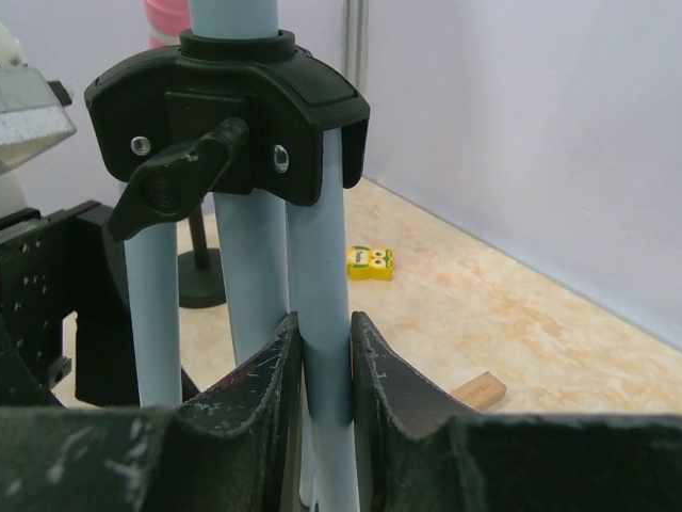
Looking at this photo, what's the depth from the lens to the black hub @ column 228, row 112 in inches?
4.3in
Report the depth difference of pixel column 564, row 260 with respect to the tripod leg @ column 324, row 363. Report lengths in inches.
18.8in
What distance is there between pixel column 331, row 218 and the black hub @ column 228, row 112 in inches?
1.4in
